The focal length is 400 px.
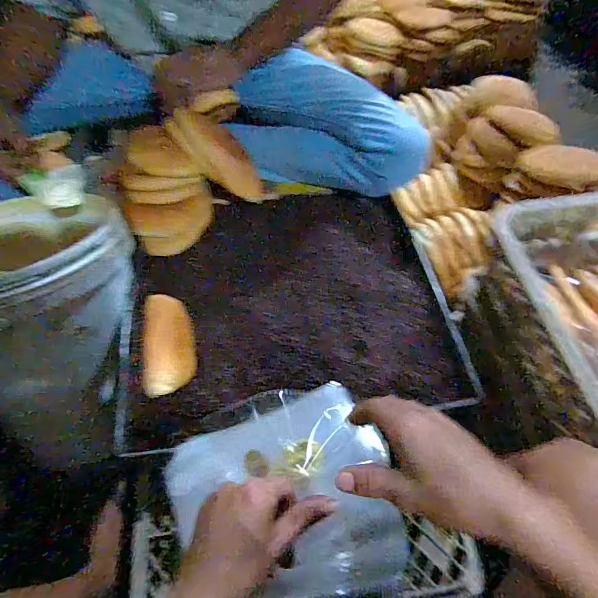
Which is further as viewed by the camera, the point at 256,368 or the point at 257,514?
the point at 256,368

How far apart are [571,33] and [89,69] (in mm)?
1598

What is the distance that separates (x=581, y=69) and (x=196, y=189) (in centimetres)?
145.0

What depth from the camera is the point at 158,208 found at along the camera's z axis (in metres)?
0.647

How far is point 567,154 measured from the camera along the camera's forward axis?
0.850 metres

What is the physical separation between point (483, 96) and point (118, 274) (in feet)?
2.992

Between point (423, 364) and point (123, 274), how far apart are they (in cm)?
44.8

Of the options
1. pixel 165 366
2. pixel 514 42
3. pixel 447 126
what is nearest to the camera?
pixel 165 366

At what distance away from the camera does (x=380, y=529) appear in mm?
487

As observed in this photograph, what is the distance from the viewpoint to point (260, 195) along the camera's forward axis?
0.706 meters

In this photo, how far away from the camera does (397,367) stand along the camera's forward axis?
1.825 feet

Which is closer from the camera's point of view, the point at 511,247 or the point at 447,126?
the point at 511,247

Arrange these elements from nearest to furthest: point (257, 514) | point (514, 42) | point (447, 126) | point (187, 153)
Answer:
point (257, 514)
point (187, 153)
point (447, 126)
point (514, 42)

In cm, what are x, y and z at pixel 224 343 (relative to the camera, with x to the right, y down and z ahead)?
(-10.8, 6.4, 57.6)

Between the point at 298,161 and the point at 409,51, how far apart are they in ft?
2.859

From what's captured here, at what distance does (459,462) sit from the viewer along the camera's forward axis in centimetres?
26.8

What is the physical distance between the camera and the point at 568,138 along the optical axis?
150.8 centimetres

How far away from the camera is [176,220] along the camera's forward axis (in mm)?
659

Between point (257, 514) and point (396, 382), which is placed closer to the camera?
point (257, 514)

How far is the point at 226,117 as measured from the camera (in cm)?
69.8

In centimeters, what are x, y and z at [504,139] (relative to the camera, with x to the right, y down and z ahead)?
(46.1, -35.8, 91.1)

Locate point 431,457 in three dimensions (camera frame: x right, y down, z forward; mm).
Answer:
(90, 108, 274)

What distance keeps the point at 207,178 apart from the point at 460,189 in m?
0.651
